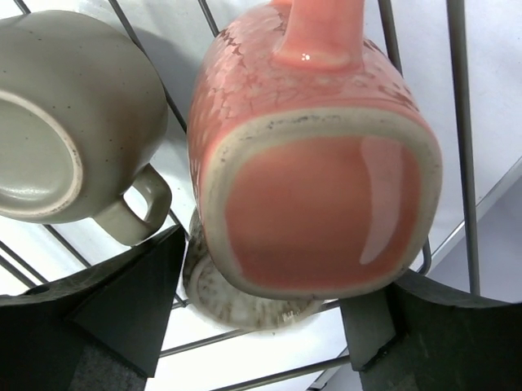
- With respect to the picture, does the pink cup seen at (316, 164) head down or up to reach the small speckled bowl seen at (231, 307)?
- down
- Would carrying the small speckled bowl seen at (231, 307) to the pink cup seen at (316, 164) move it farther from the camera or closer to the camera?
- closer
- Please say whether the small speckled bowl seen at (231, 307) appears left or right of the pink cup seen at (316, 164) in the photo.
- left
